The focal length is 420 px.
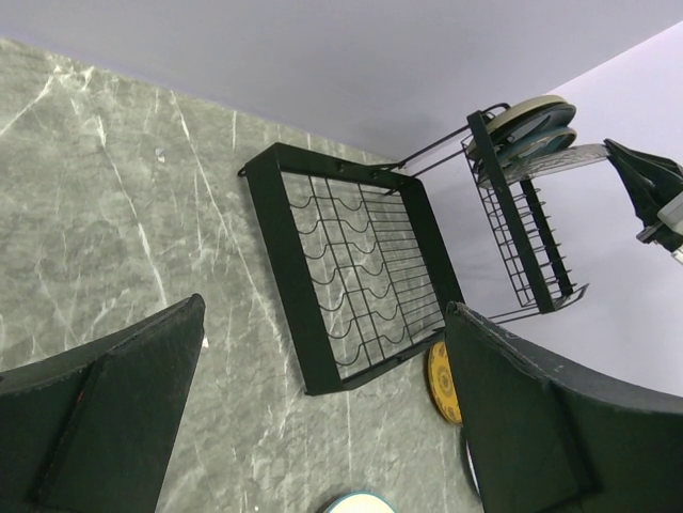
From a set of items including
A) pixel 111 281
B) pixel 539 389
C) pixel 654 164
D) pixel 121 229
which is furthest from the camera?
pixel 654 164

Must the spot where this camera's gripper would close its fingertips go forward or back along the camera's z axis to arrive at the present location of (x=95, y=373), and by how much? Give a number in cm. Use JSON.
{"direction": "back", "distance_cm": 6.5}

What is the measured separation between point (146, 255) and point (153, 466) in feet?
1.010

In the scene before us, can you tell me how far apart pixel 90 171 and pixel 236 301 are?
0.603 ft

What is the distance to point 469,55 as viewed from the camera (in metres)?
0.596

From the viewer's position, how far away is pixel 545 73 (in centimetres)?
71.8

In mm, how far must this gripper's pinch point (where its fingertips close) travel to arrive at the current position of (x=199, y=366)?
280

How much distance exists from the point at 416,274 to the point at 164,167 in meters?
0.470

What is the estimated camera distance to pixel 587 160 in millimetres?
510

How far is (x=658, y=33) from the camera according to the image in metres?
0.692

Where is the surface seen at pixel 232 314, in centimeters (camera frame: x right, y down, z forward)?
(-11.3, 5.8, 43.6)

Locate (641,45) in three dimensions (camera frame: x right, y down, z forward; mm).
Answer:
(514, -364, 704)

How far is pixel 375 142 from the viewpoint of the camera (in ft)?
2.576

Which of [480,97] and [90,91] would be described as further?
[480,97]

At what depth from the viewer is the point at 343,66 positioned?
1.774 ft

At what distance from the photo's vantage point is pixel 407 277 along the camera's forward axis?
2.374ft

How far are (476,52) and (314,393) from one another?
51.9 cm

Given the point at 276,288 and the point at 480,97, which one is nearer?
the point at 276,288

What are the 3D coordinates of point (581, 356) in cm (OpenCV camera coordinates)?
(45.0, 18.1, 77.4)

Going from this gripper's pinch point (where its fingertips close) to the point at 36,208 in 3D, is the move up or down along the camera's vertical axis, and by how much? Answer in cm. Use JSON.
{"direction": "up", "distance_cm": 5.7}

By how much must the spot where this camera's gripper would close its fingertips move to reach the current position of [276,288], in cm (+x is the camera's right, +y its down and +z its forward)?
(-6.9, 1.7, 35.1)

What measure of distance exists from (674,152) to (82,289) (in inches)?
33.97

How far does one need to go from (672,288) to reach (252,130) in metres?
0.725

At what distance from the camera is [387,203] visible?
758mm

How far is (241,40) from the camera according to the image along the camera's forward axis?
17.39 inches

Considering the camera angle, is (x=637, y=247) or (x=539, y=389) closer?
(x=539, y=389)

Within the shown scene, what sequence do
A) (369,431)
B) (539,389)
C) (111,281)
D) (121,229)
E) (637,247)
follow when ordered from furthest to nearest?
(637,247) > (369,431) > (121,229) > (111,281) > (539,389)
